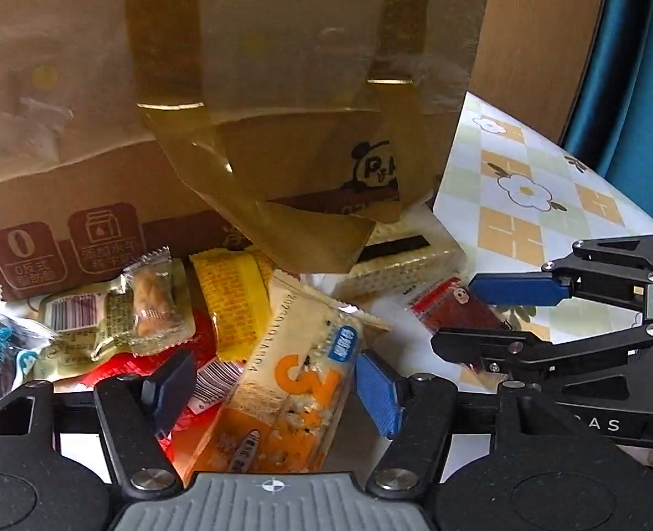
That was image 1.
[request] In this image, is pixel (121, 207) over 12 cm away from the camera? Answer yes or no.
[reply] Yes
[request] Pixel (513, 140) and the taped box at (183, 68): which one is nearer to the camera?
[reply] taped box at (183, 68)
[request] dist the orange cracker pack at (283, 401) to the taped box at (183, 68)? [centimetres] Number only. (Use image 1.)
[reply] 12.8
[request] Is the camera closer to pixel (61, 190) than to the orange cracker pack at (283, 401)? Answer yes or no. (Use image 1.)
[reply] No
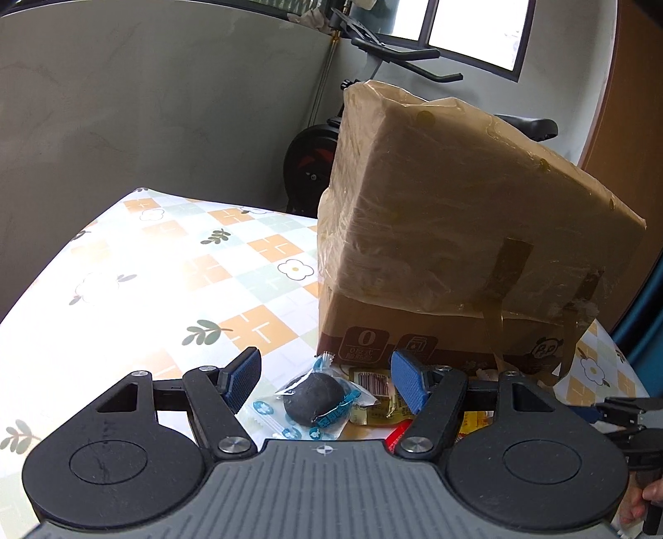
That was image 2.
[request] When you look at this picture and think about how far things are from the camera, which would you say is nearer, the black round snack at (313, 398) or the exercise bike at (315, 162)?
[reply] black round snack
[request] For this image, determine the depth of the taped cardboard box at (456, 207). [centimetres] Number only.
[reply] 17.1
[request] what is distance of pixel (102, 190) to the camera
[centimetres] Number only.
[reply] 75.6
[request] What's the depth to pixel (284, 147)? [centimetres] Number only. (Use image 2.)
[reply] 137.4
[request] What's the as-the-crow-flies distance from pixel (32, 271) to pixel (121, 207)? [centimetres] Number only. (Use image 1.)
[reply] 6.2
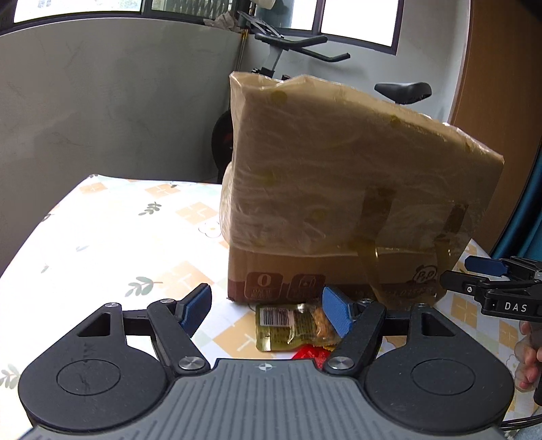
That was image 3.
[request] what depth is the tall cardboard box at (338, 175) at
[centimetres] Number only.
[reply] 17.8
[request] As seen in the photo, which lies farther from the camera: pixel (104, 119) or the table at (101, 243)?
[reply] pixel (104, 119)
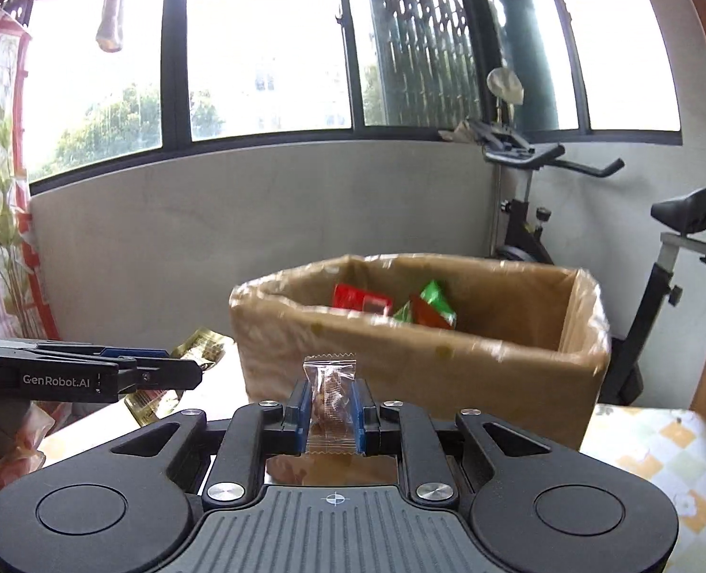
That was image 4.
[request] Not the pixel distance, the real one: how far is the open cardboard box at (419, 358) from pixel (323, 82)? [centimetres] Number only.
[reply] 143.3
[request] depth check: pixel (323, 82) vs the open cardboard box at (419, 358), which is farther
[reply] pixel (323, 82)
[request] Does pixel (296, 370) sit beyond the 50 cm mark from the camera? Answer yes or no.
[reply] No
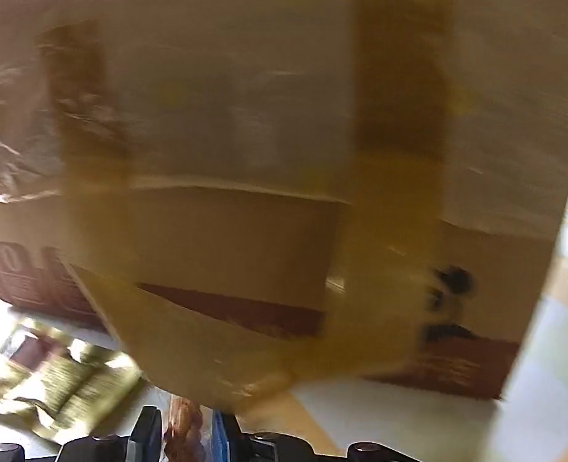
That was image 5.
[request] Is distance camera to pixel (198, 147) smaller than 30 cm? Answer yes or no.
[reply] Yes
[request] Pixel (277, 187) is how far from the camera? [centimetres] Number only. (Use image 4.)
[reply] 118.6
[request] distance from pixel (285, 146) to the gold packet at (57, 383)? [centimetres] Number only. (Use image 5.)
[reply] 14.2
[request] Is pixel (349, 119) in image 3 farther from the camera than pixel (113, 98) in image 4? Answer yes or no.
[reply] No
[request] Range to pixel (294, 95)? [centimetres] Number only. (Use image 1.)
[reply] 17.1
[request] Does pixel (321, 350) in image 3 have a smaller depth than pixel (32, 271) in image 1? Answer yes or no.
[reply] No
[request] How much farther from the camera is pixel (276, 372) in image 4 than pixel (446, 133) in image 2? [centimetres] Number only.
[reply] 12.9
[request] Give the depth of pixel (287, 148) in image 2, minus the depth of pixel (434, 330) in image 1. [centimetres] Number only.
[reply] 118.4
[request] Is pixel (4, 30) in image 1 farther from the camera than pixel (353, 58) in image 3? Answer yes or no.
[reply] No
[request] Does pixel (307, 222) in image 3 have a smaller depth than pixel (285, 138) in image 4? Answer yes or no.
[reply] Yes
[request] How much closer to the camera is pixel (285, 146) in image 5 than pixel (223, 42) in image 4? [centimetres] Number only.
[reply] 99.1
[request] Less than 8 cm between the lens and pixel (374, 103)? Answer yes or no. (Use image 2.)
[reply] No
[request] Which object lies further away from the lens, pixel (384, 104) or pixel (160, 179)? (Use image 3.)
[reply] pixel (160, 179)
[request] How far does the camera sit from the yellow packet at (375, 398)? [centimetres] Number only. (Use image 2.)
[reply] 22.1
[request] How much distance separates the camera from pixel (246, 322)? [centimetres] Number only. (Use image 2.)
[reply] 28.2
